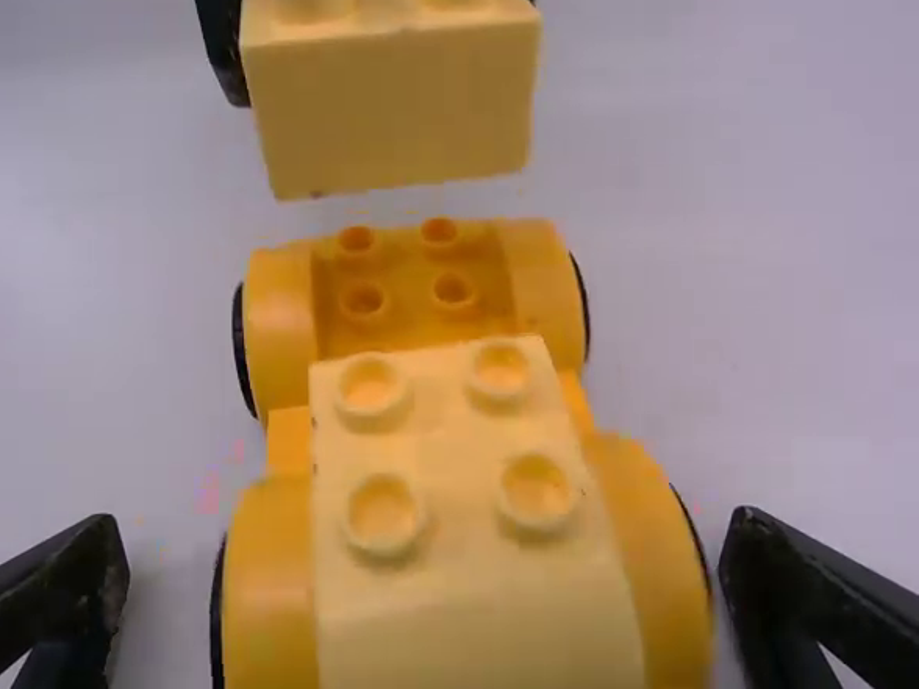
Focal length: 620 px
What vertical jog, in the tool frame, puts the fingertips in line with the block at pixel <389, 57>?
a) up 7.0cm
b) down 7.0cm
a
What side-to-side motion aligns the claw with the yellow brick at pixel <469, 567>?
right 0.4cm
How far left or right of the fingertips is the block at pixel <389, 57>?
left 0.4cm
